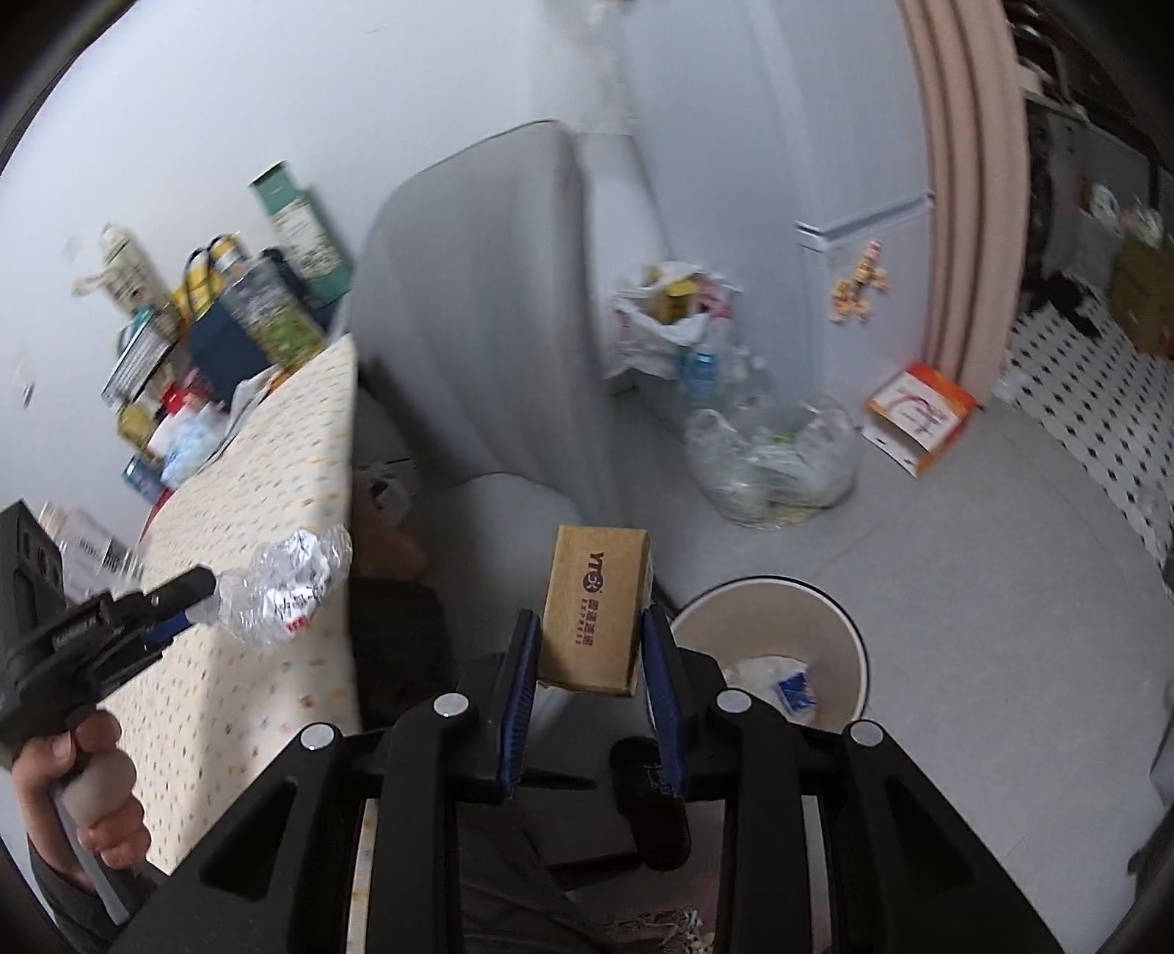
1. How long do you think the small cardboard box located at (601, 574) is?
4.5 centimetres
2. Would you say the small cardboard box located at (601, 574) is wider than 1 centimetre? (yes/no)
yes
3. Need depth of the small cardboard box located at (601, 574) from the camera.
12.0 centimetres
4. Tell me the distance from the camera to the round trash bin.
53.8 centimetres
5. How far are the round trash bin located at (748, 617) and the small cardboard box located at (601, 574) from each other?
48.1 centimetres
